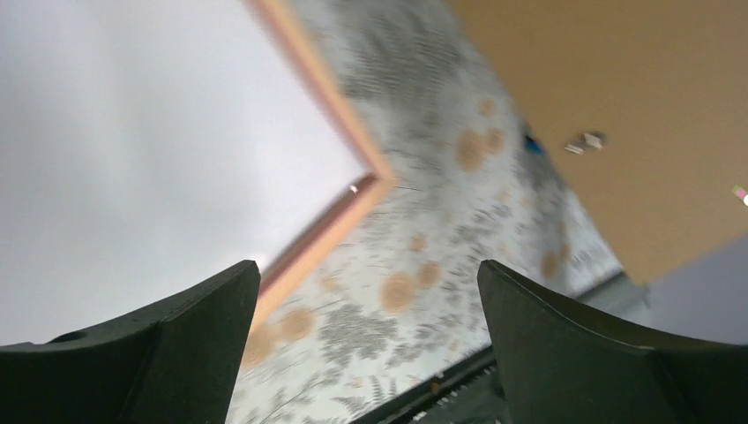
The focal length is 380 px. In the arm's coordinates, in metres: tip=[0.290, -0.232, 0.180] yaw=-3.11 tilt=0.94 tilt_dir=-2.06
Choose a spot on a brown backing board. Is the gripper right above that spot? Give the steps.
Brown backing board: at (627, 68)
Going straight down, the gripper lands at: (248, 223)
Error right in the image ~ 0.167 m
Error up in the image ~ 0.098 m
Image right, in the arm's axes = (cos(yaw), sin(yaw)) = (cos(-3.11), sin(-3.11)) = (-1.000, -0.032)
Image up, in the arm's axes = (-sin(yaw), cos(yaw)) = (0.032, -1.000)
Move = error right * image right + error up * image up = 0.167 * (-1.000, -0.032) + 0.098 * (0.032, -1.000) = (-0.164, -0.103) m
New position = tip + move = (0.290, -0.232) + (-0.164, -0.103) = (0.126, -0.335) m
Length of the move = sqrt((-0.164)**2 + (-0.103)**2) = 0.194 m
Lined up (within 0.02 m)? 0.194 >= 0.02, so no
